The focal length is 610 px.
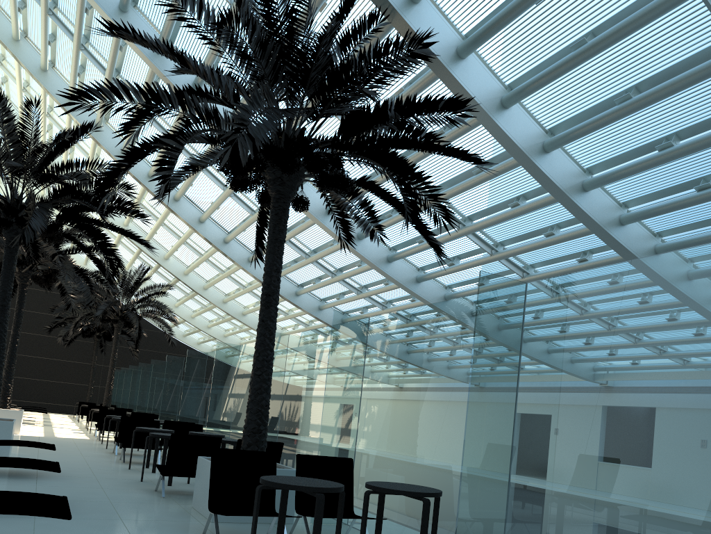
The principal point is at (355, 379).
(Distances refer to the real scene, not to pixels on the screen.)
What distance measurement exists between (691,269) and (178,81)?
39.1 ft

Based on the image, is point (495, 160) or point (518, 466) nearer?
point (518, 466)

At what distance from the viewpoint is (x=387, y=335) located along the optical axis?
7290 millimetres

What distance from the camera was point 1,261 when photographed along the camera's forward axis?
1517 cm

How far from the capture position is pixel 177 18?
6.68 metres

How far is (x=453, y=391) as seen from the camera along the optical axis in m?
5.98

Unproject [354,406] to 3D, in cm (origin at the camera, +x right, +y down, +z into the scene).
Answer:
(-1, 34, 765)

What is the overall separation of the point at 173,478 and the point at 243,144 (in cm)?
639

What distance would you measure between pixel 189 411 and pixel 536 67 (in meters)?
10.7

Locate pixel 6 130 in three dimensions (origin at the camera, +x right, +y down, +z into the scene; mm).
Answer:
(-6096, -4352, 10577)

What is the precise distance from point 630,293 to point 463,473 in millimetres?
1842

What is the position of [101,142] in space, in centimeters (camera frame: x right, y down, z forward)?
(-741, -689, 1762)

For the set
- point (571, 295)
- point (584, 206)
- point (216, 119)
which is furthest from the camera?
point (584, 206)

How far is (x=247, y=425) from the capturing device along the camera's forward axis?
756 centimetres

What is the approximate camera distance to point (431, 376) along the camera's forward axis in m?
6.36

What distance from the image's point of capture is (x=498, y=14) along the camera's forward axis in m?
7.68

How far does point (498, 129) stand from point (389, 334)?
389 centimetres

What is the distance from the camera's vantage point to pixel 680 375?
387cm

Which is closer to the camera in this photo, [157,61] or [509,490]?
[509,490]

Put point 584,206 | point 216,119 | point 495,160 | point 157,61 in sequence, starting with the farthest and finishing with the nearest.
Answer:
point 157,61 → point 495,160 → point 584,206 → point 216,119

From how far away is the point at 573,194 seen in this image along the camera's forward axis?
947 cm

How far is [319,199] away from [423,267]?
3.17 m

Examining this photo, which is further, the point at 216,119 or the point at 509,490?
the point at 216,119
